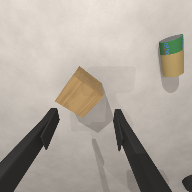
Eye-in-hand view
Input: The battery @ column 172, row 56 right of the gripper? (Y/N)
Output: Y
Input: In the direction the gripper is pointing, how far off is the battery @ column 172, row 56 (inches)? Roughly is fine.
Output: 2 inches along the approach axis.
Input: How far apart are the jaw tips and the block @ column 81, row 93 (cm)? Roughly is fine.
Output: roughly 3 centimeters
